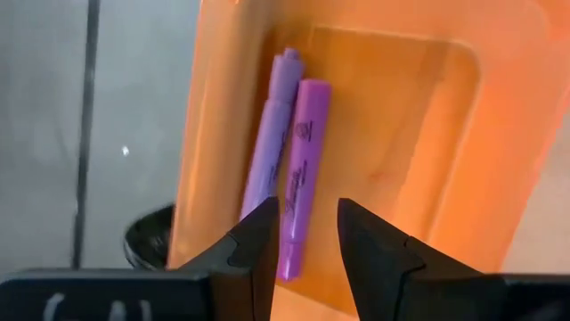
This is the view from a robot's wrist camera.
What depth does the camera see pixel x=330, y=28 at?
168 millimeters
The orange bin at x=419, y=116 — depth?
158 millimeters
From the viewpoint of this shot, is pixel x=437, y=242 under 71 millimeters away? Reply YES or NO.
NO
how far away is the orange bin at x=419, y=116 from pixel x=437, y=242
72 millimeters
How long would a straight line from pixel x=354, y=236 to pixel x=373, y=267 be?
14 millimeters
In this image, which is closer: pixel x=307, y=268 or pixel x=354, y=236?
pixel x=354, y=236
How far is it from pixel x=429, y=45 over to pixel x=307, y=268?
153 millimeters
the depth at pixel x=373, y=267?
74 millimeters
